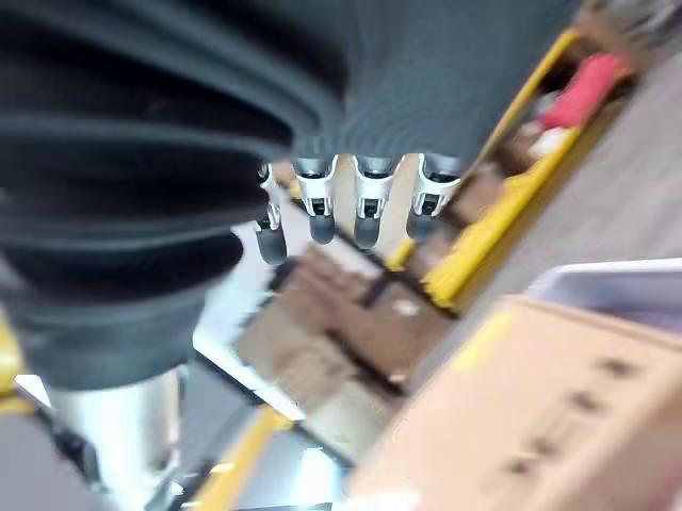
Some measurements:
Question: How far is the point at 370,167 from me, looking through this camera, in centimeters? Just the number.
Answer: 14.0

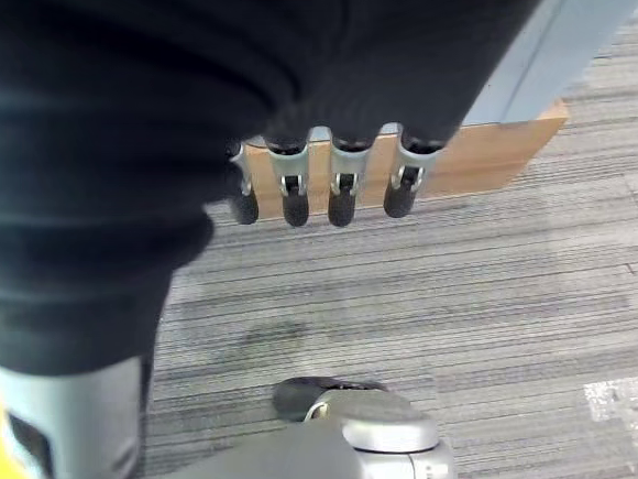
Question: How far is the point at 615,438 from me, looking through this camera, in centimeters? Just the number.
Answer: 49.8

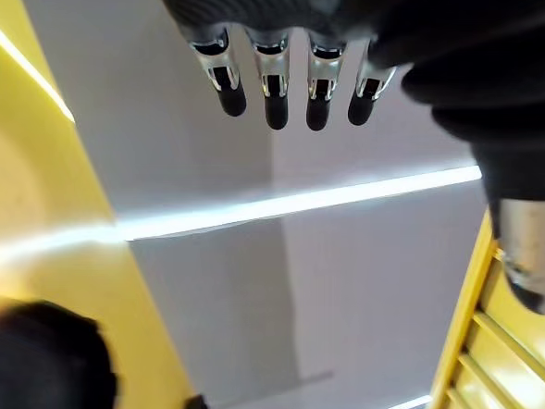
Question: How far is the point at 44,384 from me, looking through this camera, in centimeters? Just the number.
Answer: 18.9

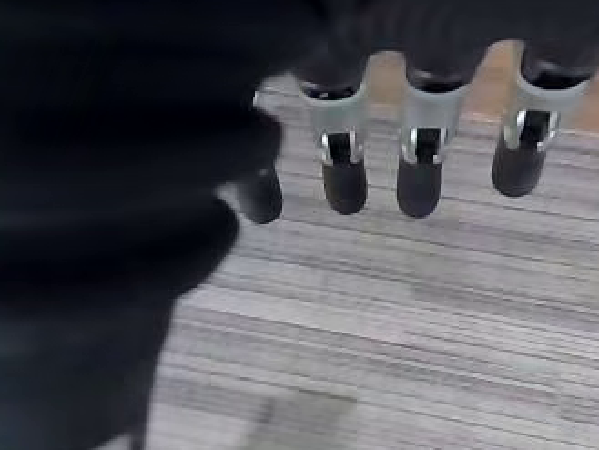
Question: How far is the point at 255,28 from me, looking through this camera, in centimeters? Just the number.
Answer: 6.6

